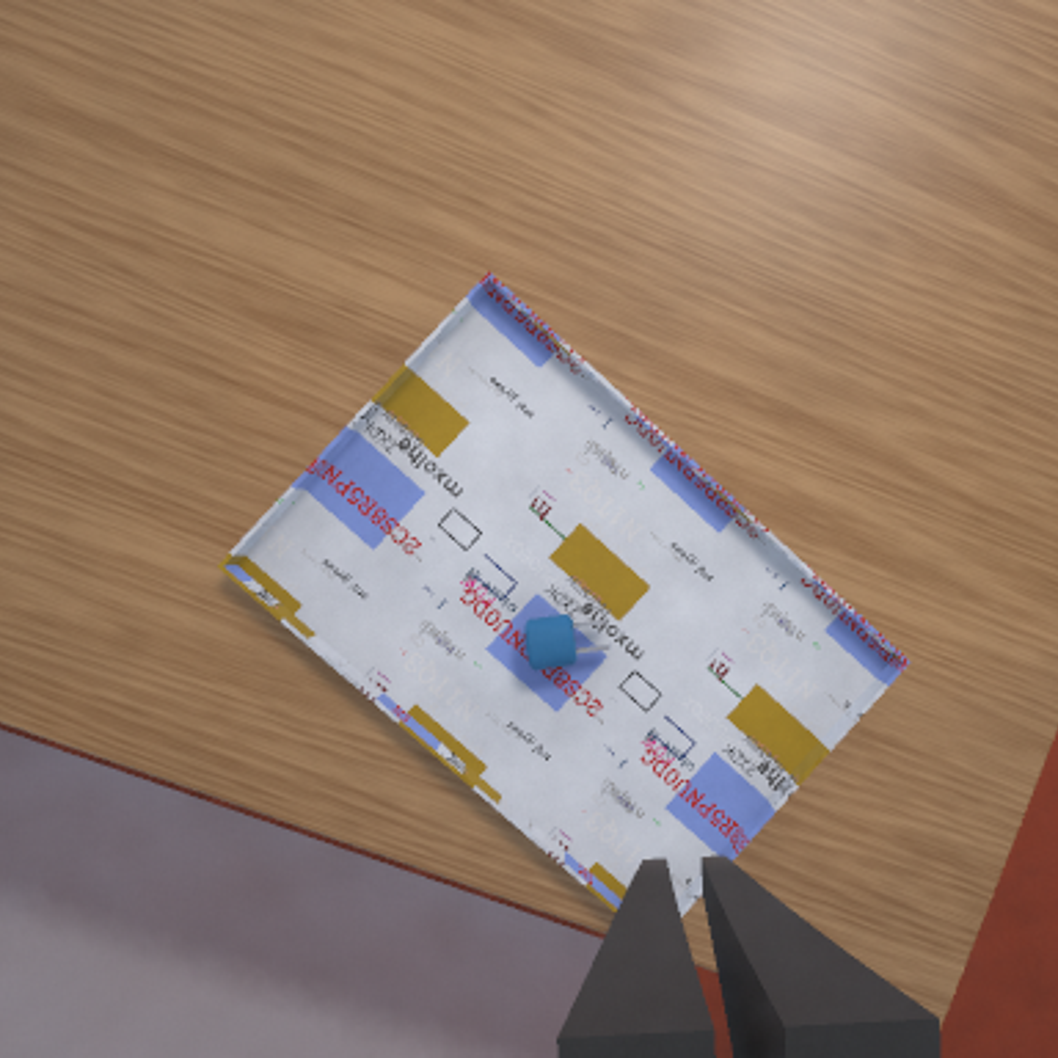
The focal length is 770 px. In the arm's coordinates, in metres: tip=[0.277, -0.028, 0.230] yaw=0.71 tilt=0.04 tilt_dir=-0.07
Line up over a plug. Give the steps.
Plug: pixel (555, 640)
Where the gripper would land: (620, 627)
Error right in the image ≈ -0.032 m
Error up in the image ≈ 0.000 m
Image right, in the arm's axes = (cos(yaw), sin(yaw)) = (cos(0.71), sin(0.71)) = (0.758, 0.652)
Image up, in the arm's axes = (-sin(yaw), cos(yaw)) = (-0.652, 0.758)
Move = error right × image right + error up × image up = -0.032 × (0.758, 0.652) + 0.000 × (-0.652, 0.758) = (-0.024, -0.021) m
Goal = tip + move = (0.277, -0.028) + (-0.024, -0.021) = (0.253, -0.049) m
Distance to move = √((-0.024)² + (-0.021)²) = 0.032 m
Already lined up (within 0.02 m)? 0.032 ≥ 0.02, so no
